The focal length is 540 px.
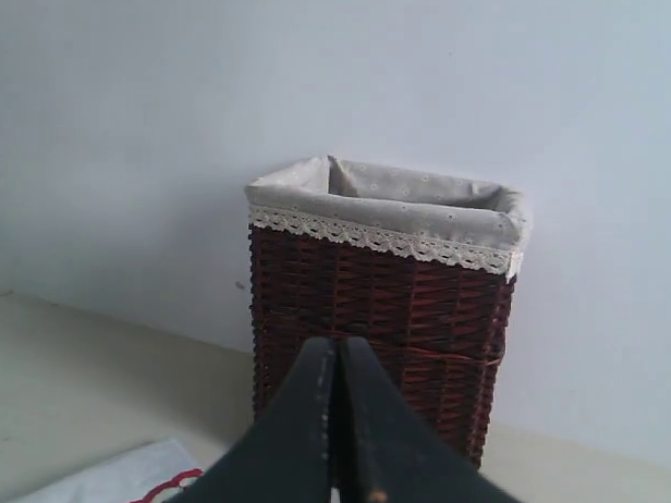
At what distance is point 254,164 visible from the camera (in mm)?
854

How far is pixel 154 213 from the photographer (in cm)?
94.2

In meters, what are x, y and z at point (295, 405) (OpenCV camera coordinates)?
(-0.006, 0.025, 0.087)

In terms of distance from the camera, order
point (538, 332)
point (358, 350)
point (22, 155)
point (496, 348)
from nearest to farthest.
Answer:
point (358, 350)
point (496, 348)
point (538, 332)
point (22, 155)

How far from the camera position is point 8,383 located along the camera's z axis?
2.649 ft

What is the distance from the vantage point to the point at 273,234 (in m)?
0.607

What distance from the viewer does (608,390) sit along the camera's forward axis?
2.532ft

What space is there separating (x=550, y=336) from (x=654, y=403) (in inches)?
6.25

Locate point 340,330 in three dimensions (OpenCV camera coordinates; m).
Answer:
(0.006, 0.089, 0.611)

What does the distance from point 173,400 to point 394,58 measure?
1.934 ft

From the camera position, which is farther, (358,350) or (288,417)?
(358,350)

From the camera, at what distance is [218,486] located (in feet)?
0.215

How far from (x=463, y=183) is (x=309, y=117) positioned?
0.248 meters

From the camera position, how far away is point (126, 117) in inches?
35.55

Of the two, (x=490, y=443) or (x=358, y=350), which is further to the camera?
(x=490, y=443)

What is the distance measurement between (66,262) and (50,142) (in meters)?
0.232

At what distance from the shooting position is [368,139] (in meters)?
0.783
